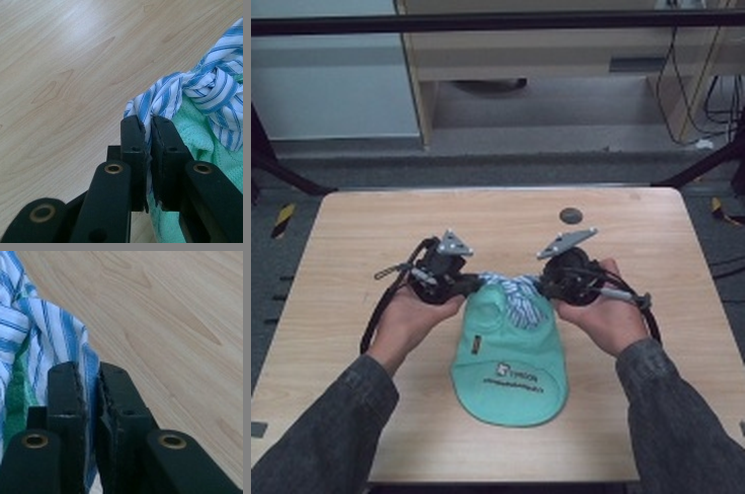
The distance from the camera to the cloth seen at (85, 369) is 9.1cm.
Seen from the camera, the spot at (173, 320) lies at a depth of 26.8cm.
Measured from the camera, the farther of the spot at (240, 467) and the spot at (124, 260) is the spot at (124, 260).
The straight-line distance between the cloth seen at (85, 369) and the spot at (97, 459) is 2.5cm.
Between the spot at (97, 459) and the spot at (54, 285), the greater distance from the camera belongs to the spot at (54, 285).
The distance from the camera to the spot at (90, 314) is 25.2cm.
